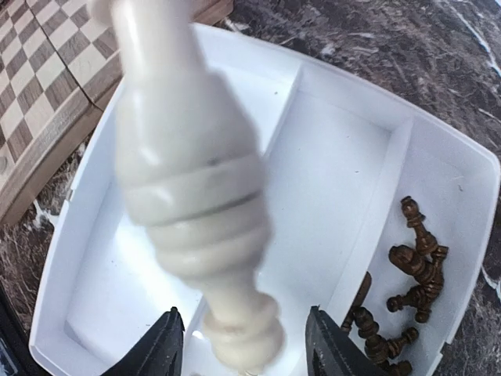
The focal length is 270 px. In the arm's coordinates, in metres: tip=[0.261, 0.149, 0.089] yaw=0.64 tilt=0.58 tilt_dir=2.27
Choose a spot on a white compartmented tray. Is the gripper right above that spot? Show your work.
White compartmented tray: at (347, 146)
Going straight down, the gripper lands at: (244, 324)
Offset right in the picture ≈ 0.069 m
Offset up in the picture ≈ 0.092 m
Picture right, in the arm's axes = (cos(yaw), sin(yaw)) = (cos(0.64), sin(0.64)) = (0.802, 0.597)
Picture up, in the arm's axes = (-sin(yaw), cos(yaw)) = (-0.597, 0.802)
Move = offset right * picture right + offset up * picture up = 0.069 * (0.802, 0.597) + 0.092 * (-0.597, 0.802) = (0.000, 0.115) m
Goal = tip + move = (0.261, 0.149) + (0.000, 0.115) = (0.261, 0.264) m
Length of the move = sqrt(0.000^2 + 0.115^2) = 0.115 m
Lined up (within 0.02 m)? 0.115 >= 0.02, so no
